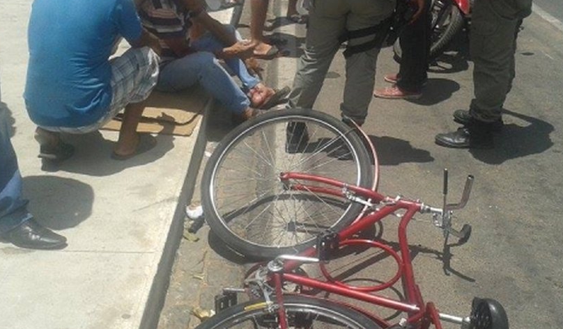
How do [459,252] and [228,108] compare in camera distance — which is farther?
[228,108]

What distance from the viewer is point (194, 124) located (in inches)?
201

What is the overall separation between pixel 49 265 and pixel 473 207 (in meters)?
2.39

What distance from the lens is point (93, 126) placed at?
14.2ft

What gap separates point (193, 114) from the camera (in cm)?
520

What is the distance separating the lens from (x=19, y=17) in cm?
705

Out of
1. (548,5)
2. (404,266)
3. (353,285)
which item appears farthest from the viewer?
(548,5)

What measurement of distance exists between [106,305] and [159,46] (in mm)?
2202

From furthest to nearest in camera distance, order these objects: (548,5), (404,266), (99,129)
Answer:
(548,5) → (99,129) → (404,266)

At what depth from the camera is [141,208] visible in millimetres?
4104

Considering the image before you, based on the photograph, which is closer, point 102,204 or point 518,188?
point 102,204

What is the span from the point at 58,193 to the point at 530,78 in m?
4.45

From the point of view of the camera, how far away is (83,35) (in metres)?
4.13

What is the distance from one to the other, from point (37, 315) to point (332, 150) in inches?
69.7

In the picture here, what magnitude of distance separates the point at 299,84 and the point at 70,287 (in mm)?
2007

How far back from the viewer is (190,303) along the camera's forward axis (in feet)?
12.2

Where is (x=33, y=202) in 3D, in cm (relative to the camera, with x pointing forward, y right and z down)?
(406, -123, 19)

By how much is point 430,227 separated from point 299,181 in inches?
30.6

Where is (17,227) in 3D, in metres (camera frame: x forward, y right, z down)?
(3.64, -1.17, 0.28)

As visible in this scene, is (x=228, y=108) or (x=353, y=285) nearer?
(x=353, y=285)

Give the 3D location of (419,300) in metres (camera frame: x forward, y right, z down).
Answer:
(3.09, 0.53, 0.52)

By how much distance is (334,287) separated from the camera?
311 cm

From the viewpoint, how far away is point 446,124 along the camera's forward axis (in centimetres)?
590
